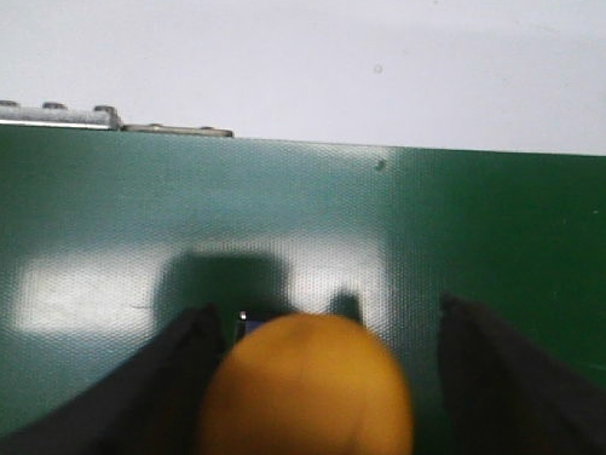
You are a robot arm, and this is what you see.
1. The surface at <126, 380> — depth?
Depth: 0.084 m.
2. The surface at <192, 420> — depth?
Depth: 0.098 m.
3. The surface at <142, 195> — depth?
Depth: 0.181 m.
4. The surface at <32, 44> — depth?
Depth: 0.253 m.
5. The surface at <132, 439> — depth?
Depth: 0.070 m.
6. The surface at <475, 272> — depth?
Depth: 0.188 m.
